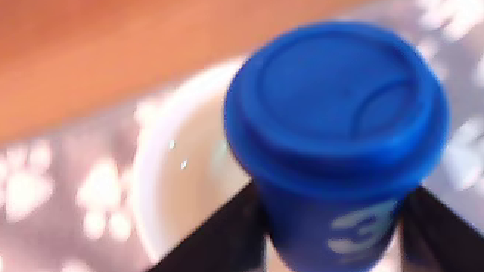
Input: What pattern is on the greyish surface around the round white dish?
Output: Pale paw prints
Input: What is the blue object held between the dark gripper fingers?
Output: It is a blue cup with a lid, shaped like a takeaway coffee cup.
Input: Can the hand, opened 40 mm, get around the item at (337, 147)?
Output: Yes
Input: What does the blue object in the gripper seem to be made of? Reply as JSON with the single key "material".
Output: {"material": "plastic"}
